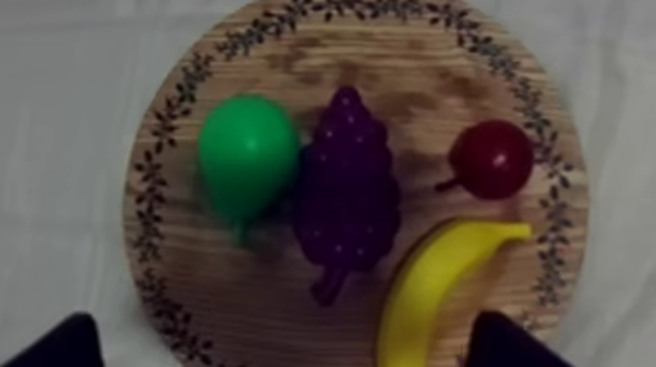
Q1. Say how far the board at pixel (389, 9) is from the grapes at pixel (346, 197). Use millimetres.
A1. Approximately 139 millimetres.

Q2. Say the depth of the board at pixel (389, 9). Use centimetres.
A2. Approximately 39.0 centimetres.

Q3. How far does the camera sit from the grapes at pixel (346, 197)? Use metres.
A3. Approximately 0.338 metres.

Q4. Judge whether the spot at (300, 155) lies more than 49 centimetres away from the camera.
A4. No.

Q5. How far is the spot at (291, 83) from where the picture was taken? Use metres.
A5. Approximately 0.397 metres.

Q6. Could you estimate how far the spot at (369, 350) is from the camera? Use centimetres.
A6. Approximately 36.0 centimetres.

